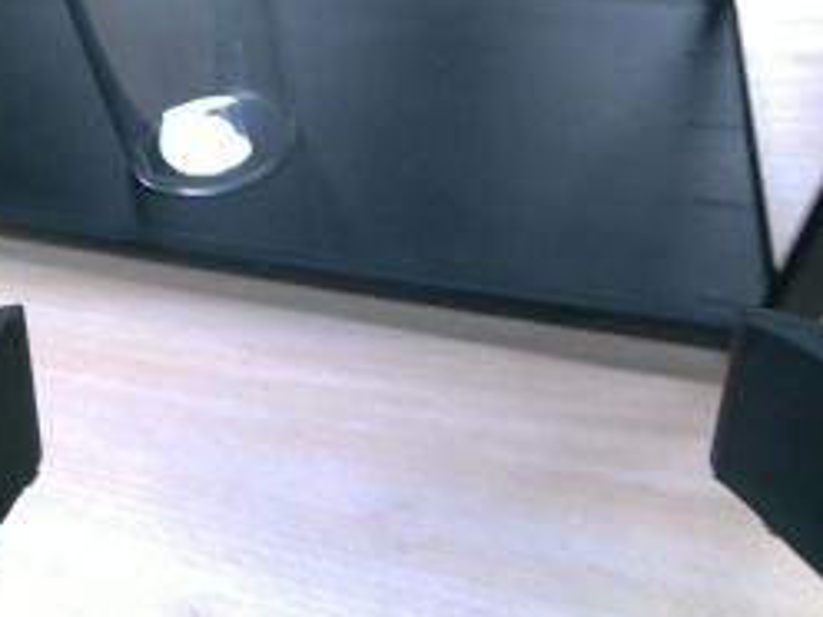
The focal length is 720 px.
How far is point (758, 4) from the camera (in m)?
0.305
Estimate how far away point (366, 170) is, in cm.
24.2
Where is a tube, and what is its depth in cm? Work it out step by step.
Location: (177, 38)
Edge pixels: (98, 45), (274, 13)
Apparent span = √((274 − 98)² + (45 − 13)²) = 179 px
Real span ≈ 5.3 cm
Distance = focal length × real span / apparent span = 720 × 5.3 / 179 = 21.3 cm
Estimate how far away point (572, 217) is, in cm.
21.6
